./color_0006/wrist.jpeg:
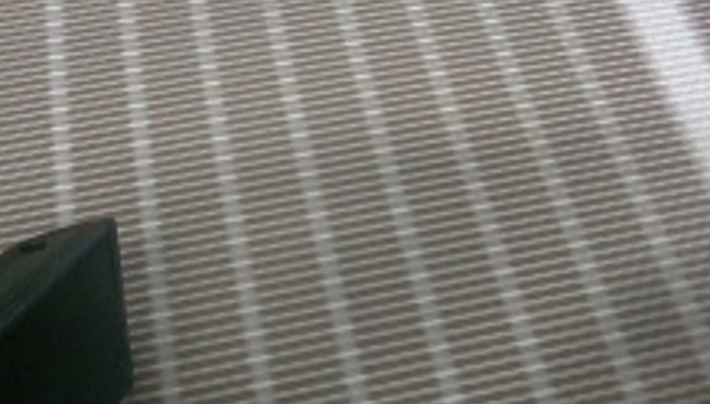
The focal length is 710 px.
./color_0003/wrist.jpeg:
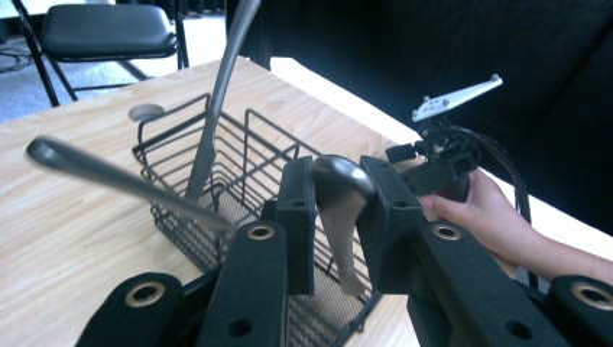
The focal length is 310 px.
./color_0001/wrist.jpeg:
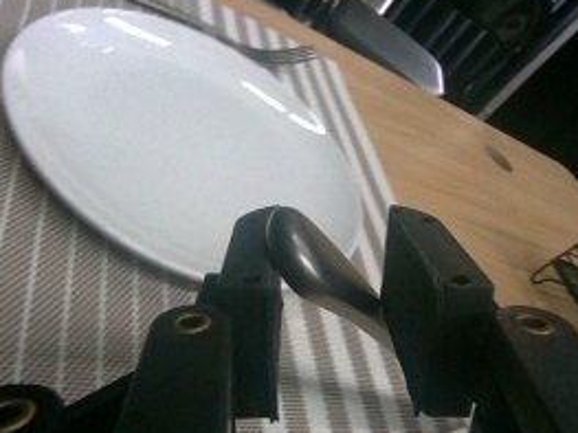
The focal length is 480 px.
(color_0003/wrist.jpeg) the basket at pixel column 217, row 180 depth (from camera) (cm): 38.7
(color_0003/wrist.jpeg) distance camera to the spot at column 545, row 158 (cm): 103.8
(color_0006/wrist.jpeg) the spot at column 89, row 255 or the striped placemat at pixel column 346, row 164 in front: spot at column 89, row 255
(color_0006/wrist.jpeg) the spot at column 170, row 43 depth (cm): 12.8
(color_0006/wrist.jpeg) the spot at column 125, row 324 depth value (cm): 9.6
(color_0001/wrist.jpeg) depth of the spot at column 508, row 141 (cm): 67.0
